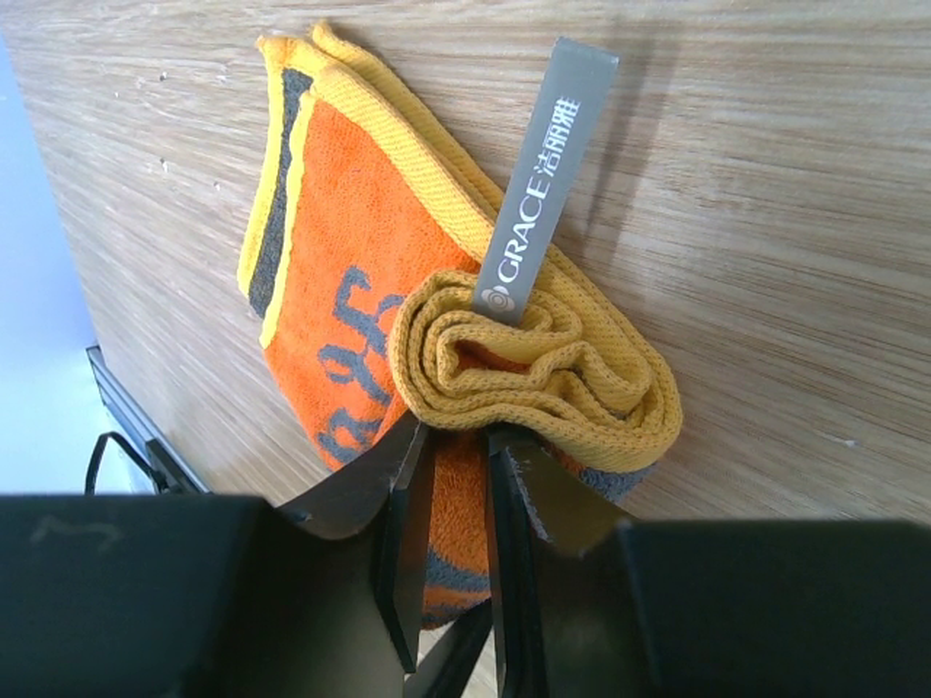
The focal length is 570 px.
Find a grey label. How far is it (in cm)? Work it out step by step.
Location: (579, 73)
Edges: (498, 321), (589, 46)
Size in the image = √((589 − 498)² + (321 − 46)²) = 290 px
Actual size ≈ 5.5 cm
Distance = focal length × actual size ÷ size in the image = 570 × 5.5 ÷ 290 = 10.8 cm
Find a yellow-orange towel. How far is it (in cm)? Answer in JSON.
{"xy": [373, 217], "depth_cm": 16.0}
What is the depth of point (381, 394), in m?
0.176
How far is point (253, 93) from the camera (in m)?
0.212
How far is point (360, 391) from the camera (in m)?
0.186
